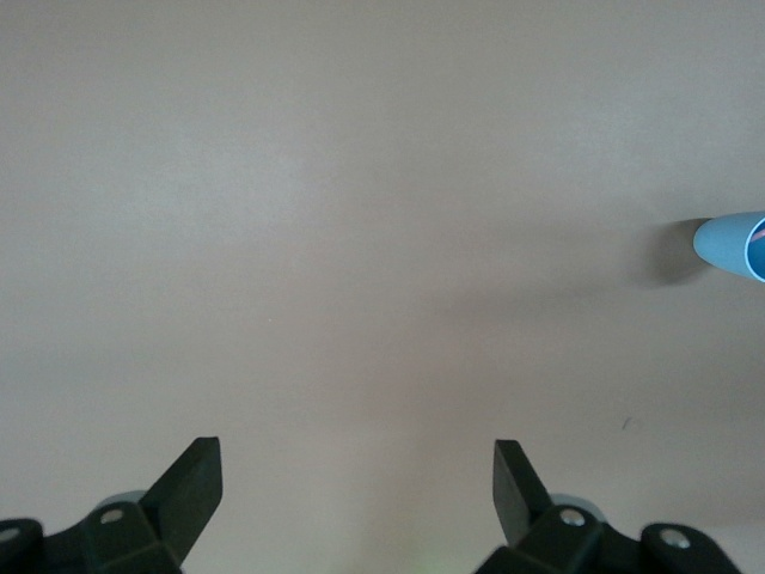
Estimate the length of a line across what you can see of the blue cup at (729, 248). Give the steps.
Actual span ≈ 6.6 cm
Edge pixels: (729, 215), (729, 272)
Span in the image = 272 - 215 = 57 px
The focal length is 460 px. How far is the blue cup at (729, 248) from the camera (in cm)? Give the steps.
Depth = focal length × actual span / span in the image = 460 × 6.6 / 57 = 53.3 cm
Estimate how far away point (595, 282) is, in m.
0.588
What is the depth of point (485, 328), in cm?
60.0
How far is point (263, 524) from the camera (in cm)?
65.8
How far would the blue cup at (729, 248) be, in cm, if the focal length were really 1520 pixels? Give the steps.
Depth = focal length × actual span / span in the image = 1520 × 6.6 / 57 = 176.0 cm
